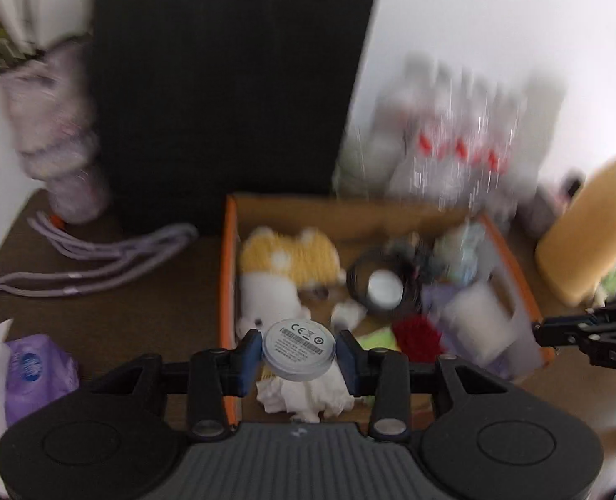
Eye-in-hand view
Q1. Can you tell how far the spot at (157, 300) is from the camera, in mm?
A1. 299 mm

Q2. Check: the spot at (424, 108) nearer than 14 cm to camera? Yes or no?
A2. No

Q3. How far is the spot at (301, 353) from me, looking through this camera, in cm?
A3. 12.8 cm

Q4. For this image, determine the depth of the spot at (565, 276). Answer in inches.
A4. 15.4 in

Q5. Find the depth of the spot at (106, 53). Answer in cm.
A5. 20.2 cm

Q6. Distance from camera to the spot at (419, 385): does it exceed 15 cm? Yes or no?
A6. No

